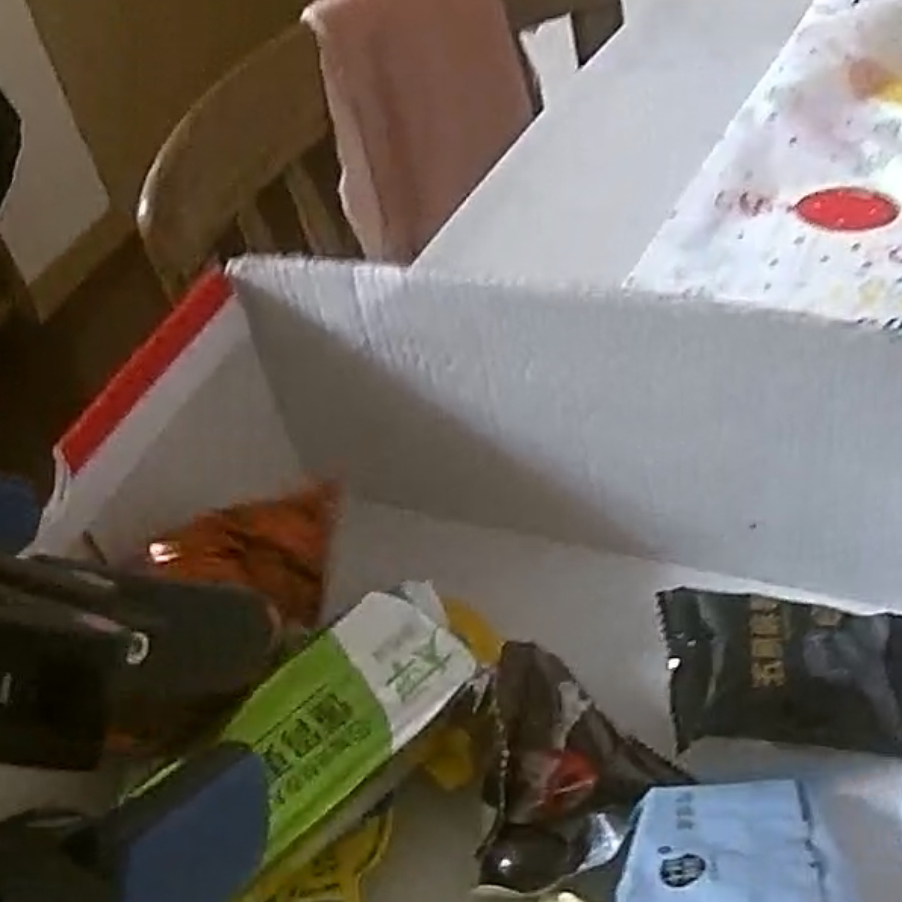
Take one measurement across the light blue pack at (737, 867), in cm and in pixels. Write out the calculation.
Physical size ≈ 5.1 cm
Edge pixels: (622, 872), (828, 864)
Size in the image = √((828 - 622)² + (872 - 864)²) = 206 px
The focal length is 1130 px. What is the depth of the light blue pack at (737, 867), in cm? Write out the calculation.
Distance = focal length · physical size / size in the image = 1130 · 5.1 / 206 = 28.0 cm
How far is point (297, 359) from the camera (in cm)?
38.6
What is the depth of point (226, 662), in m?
0.182
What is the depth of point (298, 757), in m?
0.299
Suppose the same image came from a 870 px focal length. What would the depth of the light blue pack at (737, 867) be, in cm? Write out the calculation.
Distance = focal length · physical size / size in the image = 870 · 5.1 / 206 = 21.5 cm
